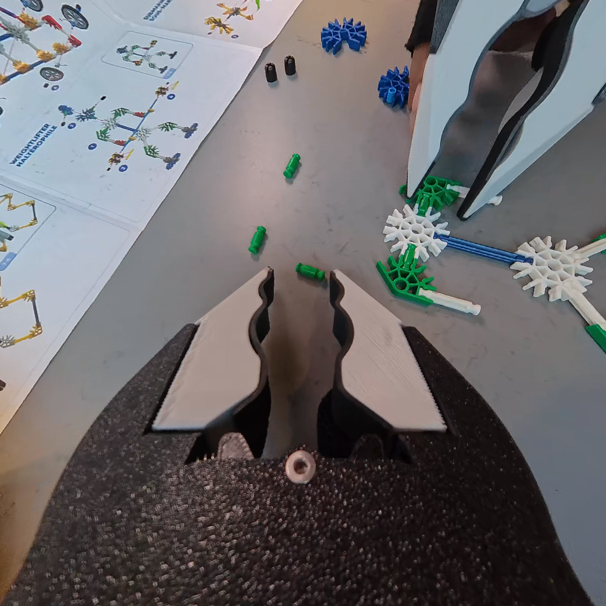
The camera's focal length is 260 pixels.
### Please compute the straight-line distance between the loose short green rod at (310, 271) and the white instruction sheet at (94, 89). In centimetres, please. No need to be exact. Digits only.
26

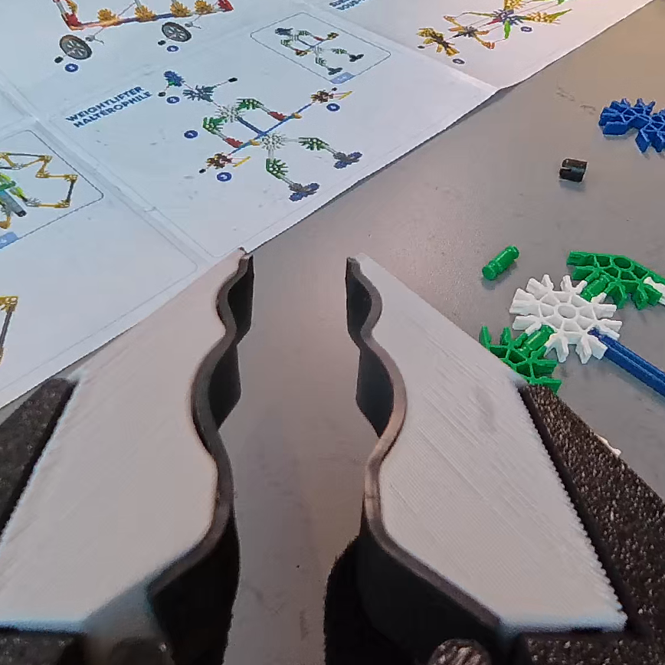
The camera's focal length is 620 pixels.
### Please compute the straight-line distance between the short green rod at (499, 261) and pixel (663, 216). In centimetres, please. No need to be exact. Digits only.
9

